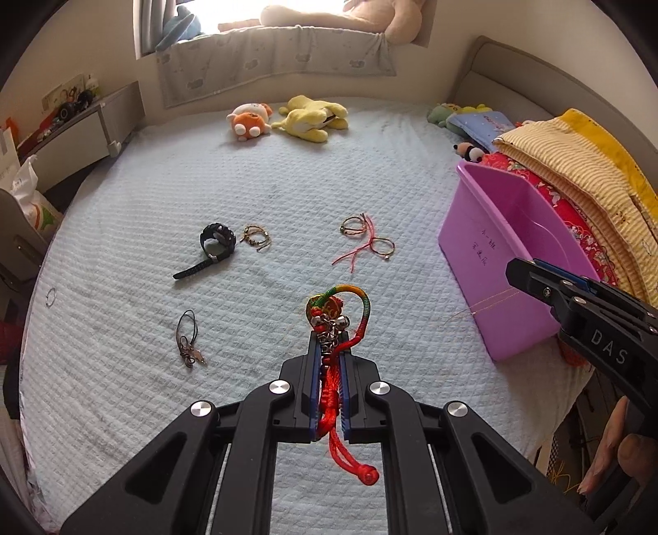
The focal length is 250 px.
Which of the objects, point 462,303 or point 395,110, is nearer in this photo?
point 462,303

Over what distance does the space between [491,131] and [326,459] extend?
115.4 cm

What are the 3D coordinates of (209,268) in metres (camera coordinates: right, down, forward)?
(-0.215, -0.013, 0.419)

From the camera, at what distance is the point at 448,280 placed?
17.83 inches

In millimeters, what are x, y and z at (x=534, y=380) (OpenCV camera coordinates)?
(396, 204, 334)

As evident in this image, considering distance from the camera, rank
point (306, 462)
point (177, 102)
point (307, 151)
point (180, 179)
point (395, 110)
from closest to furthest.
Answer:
point (306, 462) → point (180, 179) → point (307, 151) → point (177, 102) → point (395, 110)

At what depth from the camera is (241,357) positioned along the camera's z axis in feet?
1.099

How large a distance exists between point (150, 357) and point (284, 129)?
0.777 m

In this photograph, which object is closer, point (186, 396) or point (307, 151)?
point (186, 396)

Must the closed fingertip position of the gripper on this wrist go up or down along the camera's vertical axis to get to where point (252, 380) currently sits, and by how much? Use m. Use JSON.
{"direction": "down", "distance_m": 0.111}

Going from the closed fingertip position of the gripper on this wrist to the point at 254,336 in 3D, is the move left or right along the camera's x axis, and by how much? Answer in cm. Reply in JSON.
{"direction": "left", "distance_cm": 11.0}

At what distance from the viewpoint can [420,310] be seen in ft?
1.354

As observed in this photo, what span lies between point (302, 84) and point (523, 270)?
1.265 m

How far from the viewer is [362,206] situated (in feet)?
1.818

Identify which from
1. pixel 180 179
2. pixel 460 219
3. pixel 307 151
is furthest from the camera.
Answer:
pixel 307 151

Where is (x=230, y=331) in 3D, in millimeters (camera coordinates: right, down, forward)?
(-150, 85, 355)

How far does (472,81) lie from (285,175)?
1.351m

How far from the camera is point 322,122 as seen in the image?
0.685m

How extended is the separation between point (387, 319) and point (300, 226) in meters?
0.247

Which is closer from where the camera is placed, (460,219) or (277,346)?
(277,346)

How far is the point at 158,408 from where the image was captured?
0.877 feet

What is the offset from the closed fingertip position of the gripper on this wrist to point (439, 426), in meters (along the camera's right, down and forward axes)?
(0.032, 0.009, -0.072)

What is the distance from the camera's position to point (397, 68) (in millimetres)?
982

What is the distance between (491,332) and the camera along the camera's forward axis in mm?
358

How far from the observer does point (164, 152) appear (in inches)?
25.82

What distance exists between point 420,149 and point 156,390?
1003mm

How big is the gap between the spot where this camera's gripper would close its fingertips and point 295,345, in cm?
24.0
